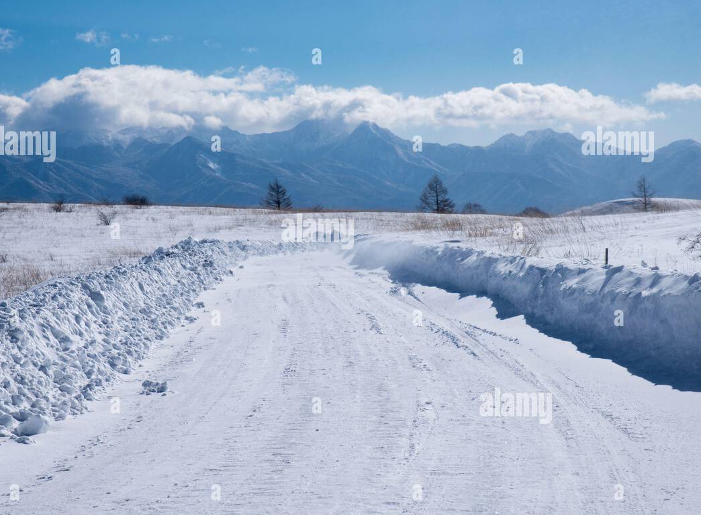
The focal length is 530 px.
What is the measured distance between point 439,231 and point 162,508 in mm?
24209

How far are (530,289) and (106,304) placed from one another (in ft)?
27.0

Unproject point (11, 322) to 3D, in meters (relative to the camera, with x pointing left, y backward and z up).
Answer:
(4.40, -6.65, -0.84)

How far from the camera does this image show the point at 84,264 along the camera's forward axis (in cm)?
1857

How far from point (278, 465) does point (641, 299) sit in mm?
6098

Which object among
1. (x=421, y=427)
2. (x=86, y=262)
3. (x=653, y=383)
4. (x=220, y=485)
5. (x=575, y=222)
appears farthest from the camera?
(x=575, y=222)

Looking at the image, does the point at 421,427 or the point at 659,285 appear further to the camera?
the point at 659,285

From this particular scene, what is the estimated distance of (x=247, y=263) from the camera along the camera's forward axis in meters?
21.4

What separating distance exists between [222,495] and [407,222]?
36253 mm

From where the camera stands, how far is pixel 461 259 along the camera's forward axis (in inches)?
592

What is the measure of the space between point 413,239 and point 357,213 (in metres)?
34.2

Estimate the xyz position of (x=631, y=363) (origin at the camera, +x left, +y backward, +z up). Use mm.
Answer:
(-3875, -7614, -1465)

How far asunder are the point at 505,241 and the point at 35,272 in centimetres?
1565

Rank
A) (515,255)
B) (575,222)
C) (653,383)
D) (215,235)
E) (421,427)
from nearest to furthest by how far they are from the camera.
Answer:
(421,427)
(653,383)
(515,255)
(575,222)
(215,235)

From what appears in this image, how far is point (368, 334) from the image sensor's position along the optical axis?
953 centimetres

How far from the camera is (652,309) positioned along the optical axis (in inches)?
307

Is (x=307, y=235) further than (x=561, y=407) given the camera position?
Yes

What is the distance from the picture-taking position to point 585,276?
9817 millimetres

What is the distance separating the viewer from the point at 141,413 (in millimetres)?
6107

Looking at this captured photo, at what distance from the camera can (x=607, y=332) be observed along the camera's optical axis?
8.59m

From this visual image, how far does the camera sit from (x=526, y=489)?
4233 millimetres

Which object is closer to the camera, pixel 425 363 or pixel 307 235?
pixel 425 363

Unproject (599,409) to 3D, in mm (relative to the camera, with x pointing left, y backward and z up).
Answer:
(-2763, -6106, -1696)
